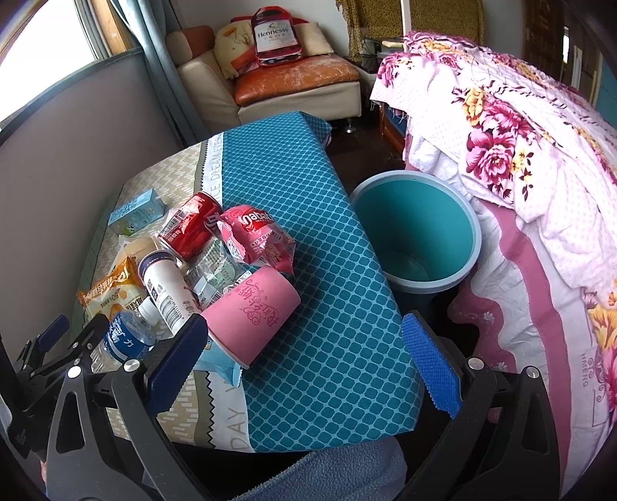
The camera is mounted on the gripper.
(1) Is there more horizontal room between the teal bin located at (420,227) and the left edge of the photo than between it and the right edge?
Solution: yes
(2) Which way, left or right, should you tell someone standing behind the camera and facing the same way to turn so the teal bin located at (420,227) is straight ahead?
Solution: right
